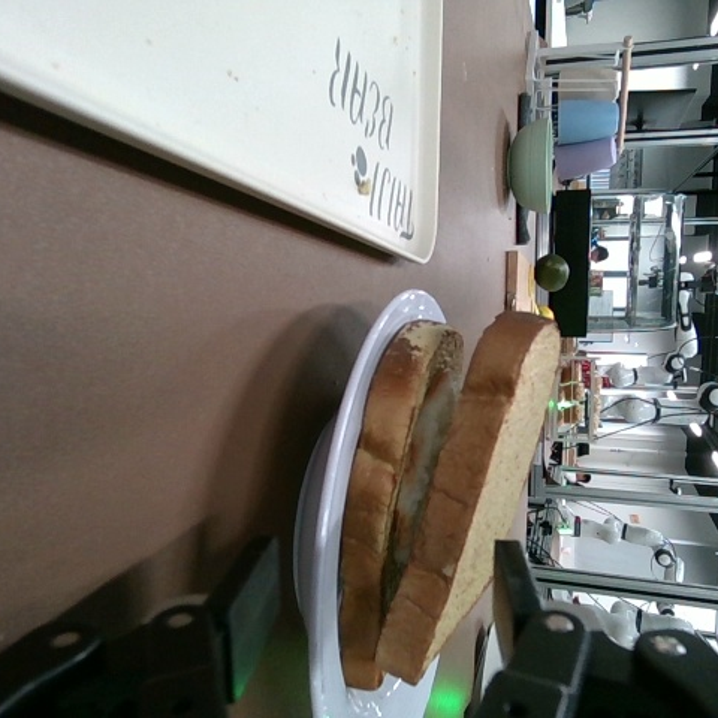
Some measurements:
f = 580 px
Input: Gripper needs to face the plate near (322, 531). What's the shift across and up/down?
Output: 1.9 cm left / 1.2 cm up.
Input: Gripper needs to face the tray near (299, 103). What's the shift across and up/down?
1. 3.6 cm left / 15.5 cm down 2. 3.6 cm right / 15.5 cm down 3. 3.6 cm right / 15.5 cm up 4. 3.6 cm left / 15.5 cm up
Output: 4
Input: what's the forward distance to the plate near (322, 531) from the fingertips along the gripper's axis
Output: 0.9 cm.
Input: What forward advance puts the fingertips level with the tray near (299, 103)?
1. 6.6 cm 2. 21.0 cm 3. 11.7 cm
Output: 1
